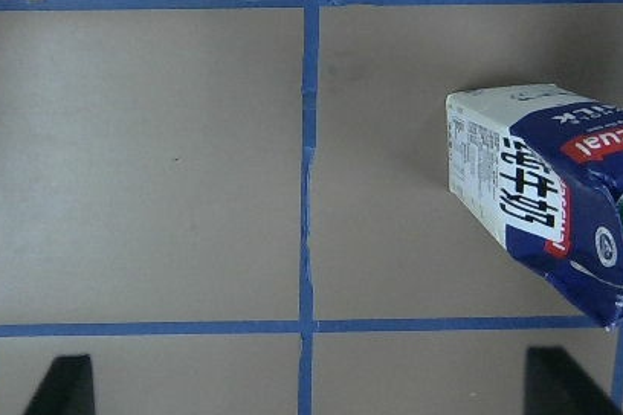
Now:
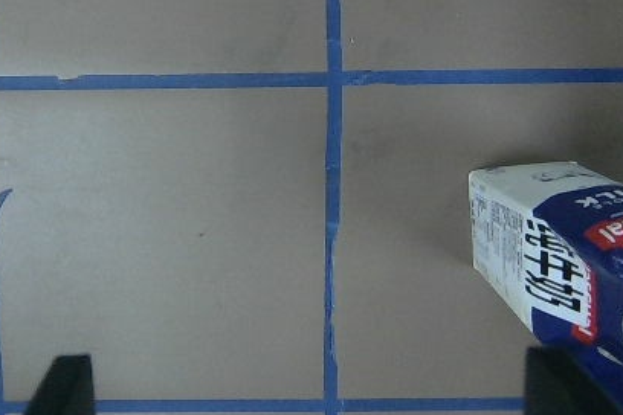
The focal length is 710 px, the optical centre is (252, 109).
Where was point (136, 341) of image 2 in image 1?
[112, 265]
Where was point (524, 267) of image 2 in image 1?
[499, 186]
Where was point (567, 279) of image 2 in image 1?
[542, 196]
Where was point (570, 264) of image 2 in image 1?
[545, 180]
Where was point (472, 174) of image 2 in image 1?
[450, 97]
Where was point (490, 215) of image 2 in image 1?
[467, 136]
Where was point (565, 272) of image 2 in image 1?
[540, 188]
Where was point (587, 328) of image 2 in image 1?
[560, 243]
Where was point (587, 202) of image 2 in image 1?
[564, 118]
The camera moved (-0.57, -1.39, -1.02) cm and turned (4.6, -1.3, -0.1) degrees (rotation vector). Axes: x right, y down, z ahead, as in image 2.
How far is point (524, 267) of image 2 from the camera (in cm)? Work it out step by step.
Match in image 1: (499, 186)
Lens distortion: small
Without the rotation = (499, 186) rotated by (-4.6, 1.3, 0.1) degrees = (520, 246)
Disparity in y = 246 - 267 = -21 px
Pixels from centre = 246 - 109 = 137 px
Depth = (focal length * move down - pixels from centre * move ahead) / disparity = (710 * (-1.39) - 137 * (-1.02)) / (-21) = (-986.9 - (-139.74)) / (-21) = -847.16 / (-21) = 40.3 cm
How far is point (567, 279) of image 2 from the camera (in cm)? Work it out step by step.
Match in image 1: (542, 196)
Lens distortion: small
Without the rotation = (542, 196) rotated by (-4.6, 1.3, 0.1) degrees = (565, 256)
Disparity in y = 256 - 279 = -23 px
Pixels from centre = 256 - 109 = 147 px
Depth = (focal length * move down - pixels from centre * move ahead) / disparity = (710 * (-1.39) - 147 * (-1.02)) / (-23) = (-986.9 - (-149.94)) / (-23) = -836.96 / (-23) = 36.4 cm
